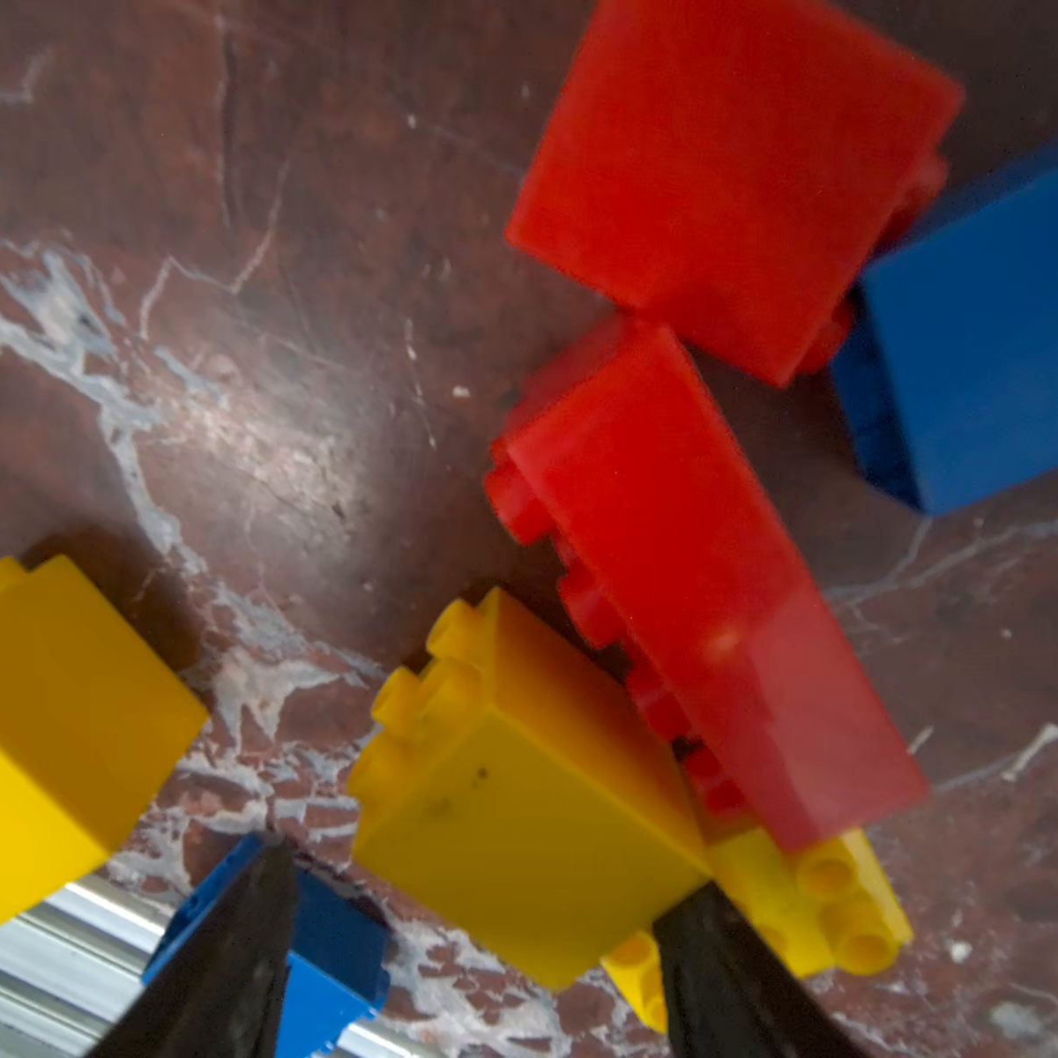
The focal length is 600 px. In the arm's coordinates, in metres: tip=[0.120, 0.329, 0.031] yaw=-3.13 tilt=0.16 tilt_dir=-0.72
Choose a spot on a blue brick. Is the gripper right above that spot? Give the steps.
Blue brick: at (336, 953)
Where the gripper would land: (456, 873)
Gap right in the picture ≈ -0.026 m
Gap up in the picture ≈ -0.038 m
Picture right, in the arm's axes = (cos(yaw), sin(yaw)) = (cos(-3.13), sin(-3.13)) = (-1.000, -0.012)
Picture up, in the arm's axes = (-sin(yaw), cos(yaw)) = (0.012, -1.000)
Move = gap right * picture right + gap up * picture up = -0.026 * (-1.000, -0.012) + (-0.038) * (0.012, -1.000) = (0.026, 0.038) m
Target = tip + move = (0.120, 0.329) + (0.026, 0.038) = (0.146, 0.367) m
Distance to move = sqrt(0.026^2 + 0.038^2) = 0.046 m
Lined up (within 0.02 m)? 0.046 >= 0.02, so no
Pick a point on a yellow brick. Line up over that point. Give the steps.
Yellow brick: at (518, 805)
Where the gripper would land: (456, 873)
Gap right in the picture ≈ 0.009 m
Gap up in the picture ≈ 0.022 m
Picture right, in the arm's axes = (cos(yaw), sin(yaw)) = (cos(-3.13), sin(-3.13)) = (-1.000, -0.012)
Picture up, in the arm's axes = (-sin(yaw), cos(yaw)) = (0.012, -1.000)
Move = gap right * picture right + gap up * picture up = 0.009 * (-1.000, -0.012) + 0.022 * (0.012, -1.000) = (-0.009, -0.022) m
Target = tip + move = (0.120, 0.329) + (-0.009, -0.022) = (0.111, 0.307) m
Distance to move = sqrt((-0.009)^2 + (-0.022)^2) = 0.024 m
Lined up already (within 0.02 m)? 0.024 >= 0.02, so no
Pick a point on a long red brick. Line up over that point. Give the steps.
Long red brick: at (693, 587)
Where the gripper would land: (456, 873)
Gap right in the picture ≈ 0.028 m
Gap up in the picture ≈ 0.052 m
Picture right, in the arm's axes = (cos(yaw), sin(yaw)) = (cos(-3.13), sin(-3.13)) = (-1.000, -0.012)
Picture up, in the arm's axes = (-sin(yaw), cos(yaw)) = (0.012, -1.000)
Move = gap right * picture right + gap up * picture up = 0.028 * (-1.000, -0.012) + 0.052 * (0.012, -1.000) = (-0.027, -0.052) m
Target = tip + move = (0.120, 0.329) + (-0.027, -0.052) = (0.093, 0.277) m
Distance to move = sqrt((-0.027)^2 + (-0.052)^2) = 0.059 m
Lined up already (within 0.02 m)? 0.059 >= 0.02, so no
